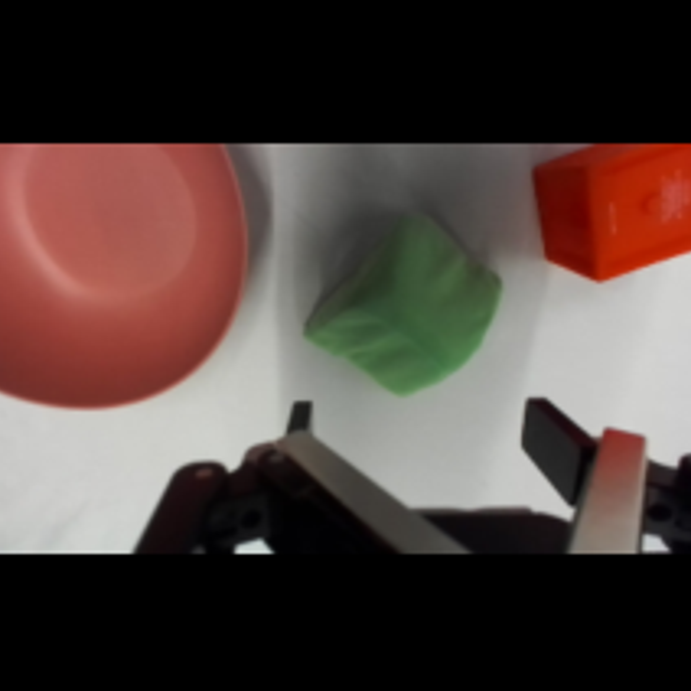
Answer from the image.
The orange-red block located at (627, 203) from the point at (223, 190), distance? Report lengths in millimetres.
Looks like 177 mm.
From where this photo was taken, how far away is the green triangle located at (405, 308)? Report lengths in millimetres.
The green triangle located at (405, 308) sits about 192 mm away.
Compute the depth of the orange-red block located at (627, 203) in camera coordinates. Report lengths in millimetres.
About 171 mm from the camera.
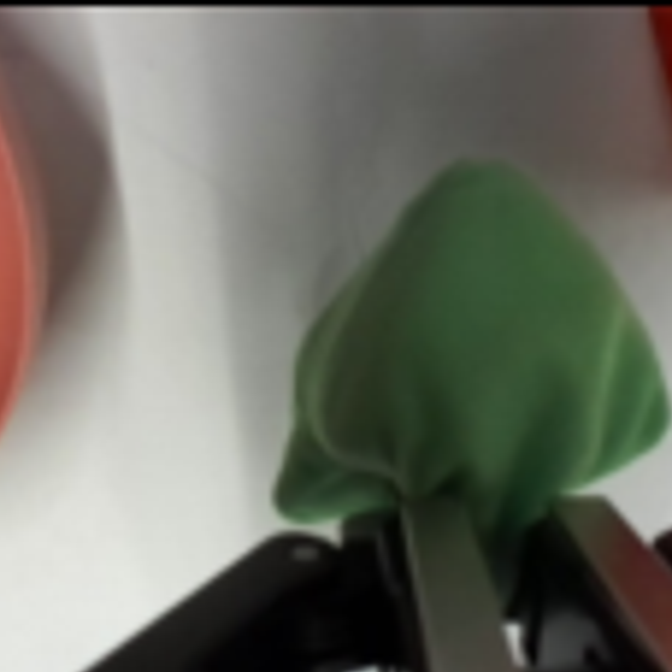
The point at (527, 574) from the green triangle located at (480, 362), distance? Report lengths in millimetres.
Looks like 37 mm.
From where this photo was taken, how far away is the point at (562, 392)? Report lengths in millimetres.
The point at (562, 392) sits about 127 mm away.
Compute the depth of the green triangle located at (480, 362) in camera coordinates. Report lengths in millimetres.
About 126 mm from the camera.
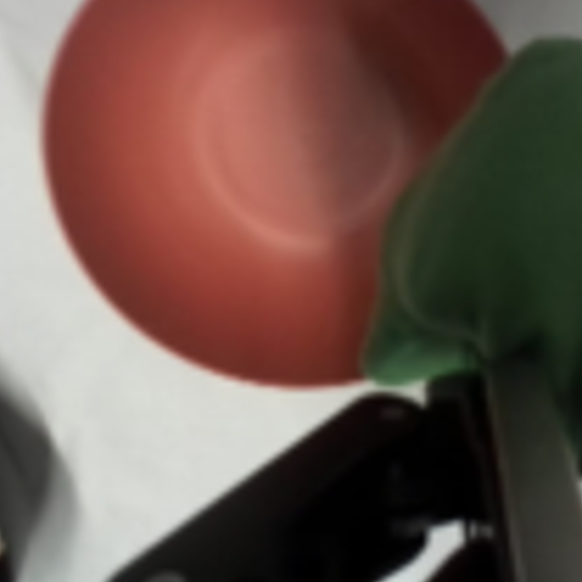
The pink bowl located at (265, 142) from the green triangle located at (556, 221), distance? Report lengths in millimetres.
Looks like 191 mm.
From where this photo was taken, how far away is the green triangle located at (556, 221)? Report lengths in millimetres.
The green triangle located at (556, 221) sits about 119 mm away.
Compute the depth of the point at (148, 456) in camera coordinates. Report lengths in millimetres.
About 375 mm from the camera.
